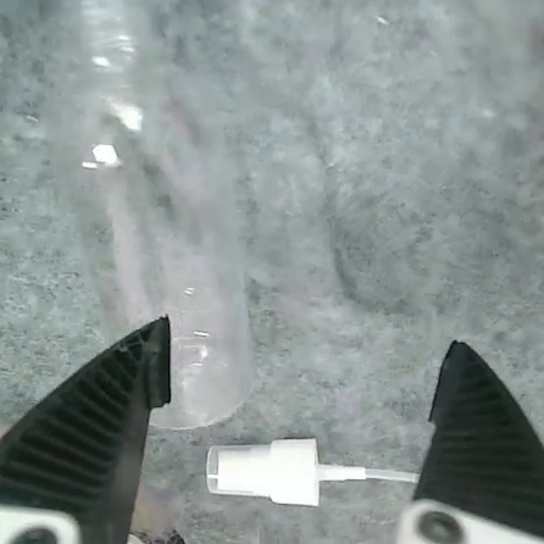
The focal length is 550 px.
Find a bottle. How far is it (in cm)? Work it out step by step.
Location: (150, 183)
Opposite edges: (83, 227), (232, 184)
Span in pixels = sqrt((232 - 83)**2 + (227 - 184)**2) = 155 px
Actual span ~ 4.8 cm
Distance from the camera = focal length * actual span / span in pixels = 550 * 4.8 / 155 = 17.0 cm
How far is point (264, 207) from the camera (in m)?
0.164
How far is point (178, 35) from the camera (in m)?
0.141
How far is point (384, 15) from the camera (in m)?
0.137
